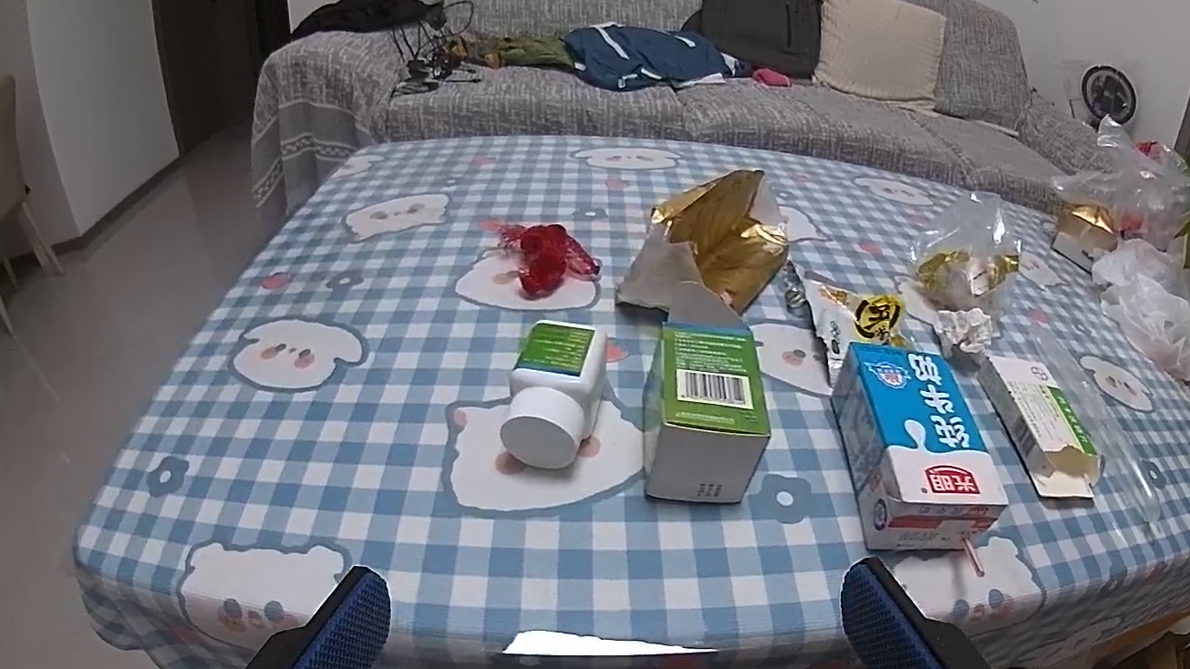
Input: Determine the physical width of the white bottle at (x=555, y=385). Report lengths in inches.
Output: 1.7
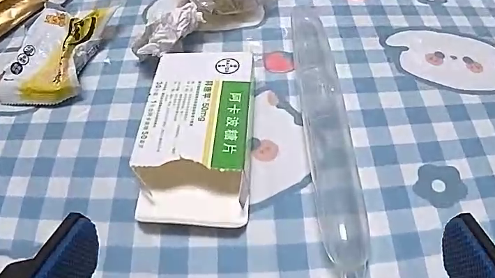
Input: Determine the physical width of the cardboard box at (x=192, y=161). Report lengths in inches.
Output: 2.4
